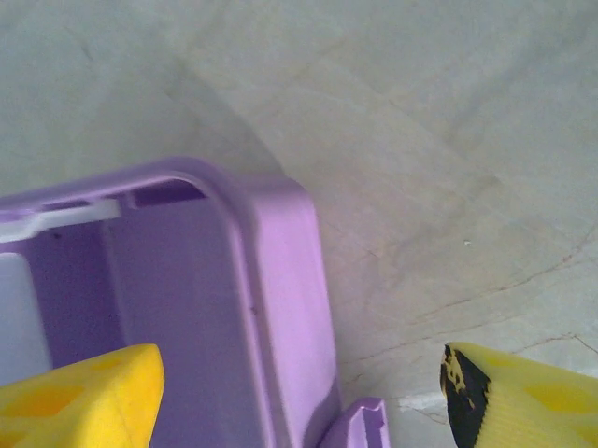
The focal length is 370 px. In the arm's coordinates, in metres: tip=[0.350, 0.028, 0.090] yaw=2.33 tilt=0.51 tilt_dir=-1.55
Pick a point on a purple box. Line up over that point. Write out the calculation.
Purple box: pixel (192, 259)
Where the gripper would land: (366, 284)
Offset right in the image ≈ -0.093 m
Offset up in the image ≈ 0.005 m
Image right, in the arm's axes = (cos(yaw), sin(yaw)) = (cos(2.33), sin(2.33)) = (-0.688, 0.725)
Image up, in the arm's axes = (-sin(yaw), cos(yaw)) = (-0.725, -0.688)
Move = offset right · image right + offset up · image up = -0.093 · (-0.688, 0.725) + 0.005 · (-0.725, -0.688) = (0.060, -0.071) m
Target = tip + move = (0.350, 0.028) + (0.060, -0.071) = (0.410, -0.043) m
Distance to move = √(0.060² + (-0.071)²) = 0.093 m
Lined up already (within 0.02 m)? 0.093 ≥ 0.02, so no
